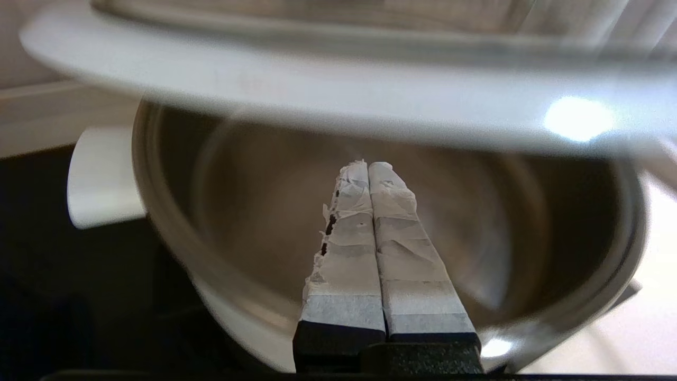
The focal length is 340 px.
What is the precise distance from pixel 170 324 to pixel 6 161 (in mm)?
246

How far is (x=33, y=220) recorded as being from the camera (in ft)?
0.93

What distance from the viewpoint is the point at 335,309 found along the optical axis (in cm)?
7.6

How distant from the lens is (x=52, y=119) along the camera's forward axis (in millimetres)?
355

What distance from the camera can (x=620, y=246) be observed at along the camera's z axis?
18.4cm

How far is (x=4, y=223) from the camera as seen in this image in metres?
0.28

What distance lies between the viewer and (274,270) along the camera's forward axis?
251mm

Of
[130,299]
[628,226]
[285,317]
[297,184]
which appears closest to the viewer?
[285,317]

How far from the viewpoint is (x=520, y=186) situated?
0.29 metres

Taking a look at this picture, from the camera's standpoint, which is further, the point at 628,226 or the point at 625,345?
the point at 625,345

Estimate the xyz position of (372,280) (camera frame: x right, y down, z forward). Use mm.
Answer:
(8, 20, 83)

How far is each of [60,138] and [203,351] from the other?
0.903ft

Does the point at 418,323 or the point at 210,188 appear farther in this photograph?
the point at 210,188

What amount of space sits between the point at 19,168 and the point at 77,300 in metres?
0.17

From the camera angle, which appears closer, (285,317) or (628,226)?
(285,317)

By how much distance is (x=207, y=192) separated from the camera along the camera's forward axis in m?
0.26

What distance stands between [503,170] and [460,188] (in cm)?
4.0

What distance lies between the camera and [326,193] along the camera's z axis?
0.29 meters

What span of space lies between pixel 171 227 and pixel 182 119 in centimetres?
10.8

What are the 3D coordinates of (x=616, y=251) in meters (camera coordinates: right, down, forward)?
(0.149, 0.030, 0.182)

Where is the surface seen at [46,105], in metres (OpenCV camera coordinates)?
(-0.311, -0.095, 0.361)

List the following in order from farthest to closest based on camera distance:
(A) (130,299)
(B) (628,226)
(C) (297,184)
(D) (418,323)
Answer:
(C) (297,184), (A) (130,299), (B) (628,226), (D) (418,323)

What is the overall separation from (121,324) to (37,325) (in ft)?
0.18
